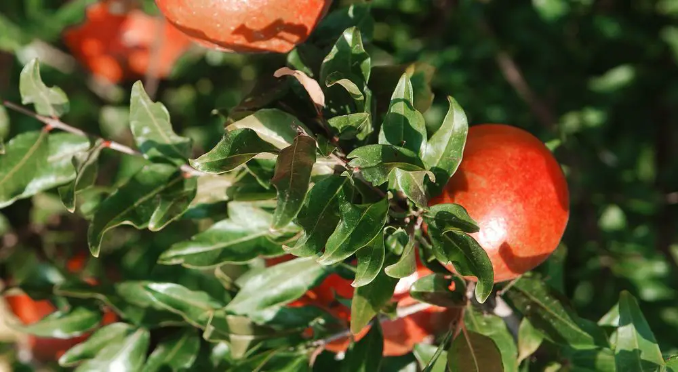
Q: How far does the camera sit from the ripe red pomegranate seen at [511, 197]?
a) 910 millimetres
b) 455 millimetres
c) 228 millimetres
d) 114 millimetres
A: b
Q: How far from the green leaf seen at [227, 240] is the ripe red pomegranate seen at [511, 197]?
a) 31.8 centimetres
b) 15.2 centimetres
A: b
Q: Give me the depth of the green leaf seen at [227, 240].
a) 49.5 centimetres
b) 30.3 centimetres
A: a
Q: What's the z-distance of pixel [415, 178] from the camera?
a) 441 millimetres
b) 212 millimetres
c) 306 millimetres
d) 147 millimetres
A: a
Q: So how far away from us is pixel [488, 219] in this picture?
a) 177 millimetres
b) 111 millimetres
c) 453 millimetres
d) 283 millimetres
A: c
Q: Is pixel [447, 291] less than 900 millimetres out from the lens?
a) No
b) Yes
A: b
